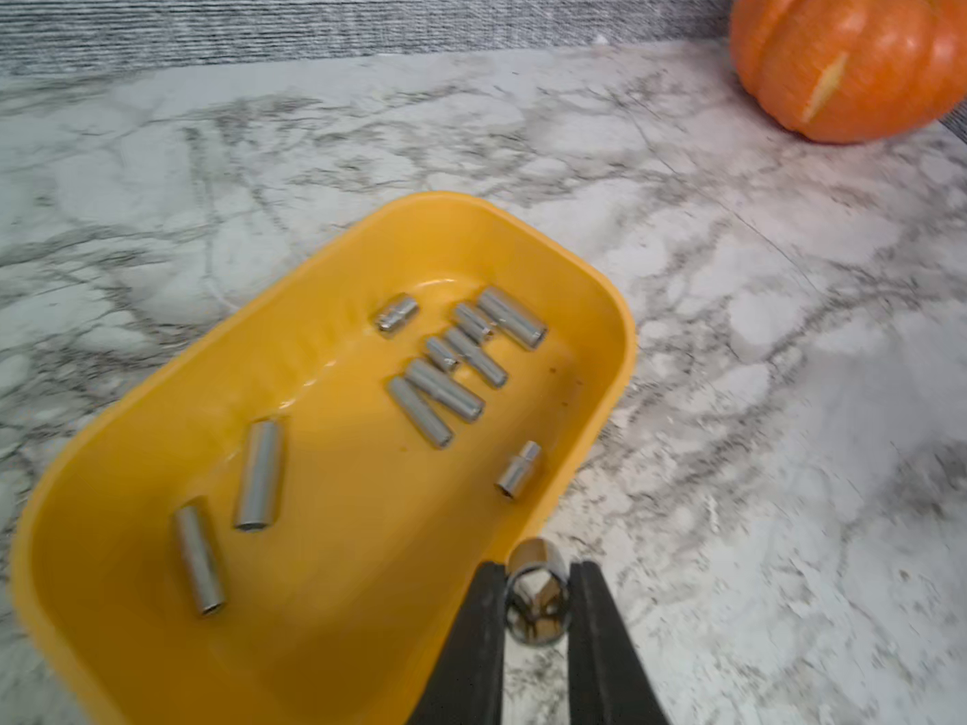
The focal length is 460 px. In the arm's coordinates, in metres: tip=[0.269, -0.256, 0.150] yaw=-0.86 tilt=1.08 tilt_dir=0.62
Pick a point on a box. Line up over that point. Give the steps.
Box: at (311, 443)
Spot straight below the gripper: (481, 624)
Error right in the image: about -0.091 m
Error up in the image: about 0.073 m
Image right, in the arm's axes = (cos(yaw), sin(yaw)) = (cos(-0.86), sin(-0.86)) = (0.652, -0.758)
Image up, in the arm's axes = (-sin(yaw), cos(yaw)) = (0.758, 0.652)
Move = error right * image right + error up * image up = -0.091 * (0.652, -0.758) + 0.073 * (0.758, 0.652) = (-0.004, 0.117) m
Target = tip + move = (0.269, -0.256) + (-0.004, 0.117) = (0.265, -0.139) m
Length of the move = sqrt((-0.004)^2 + 0.117^2) = 0.117 m
Lined up already (within 0.02 m)? 0.117 >= 0.02, so no
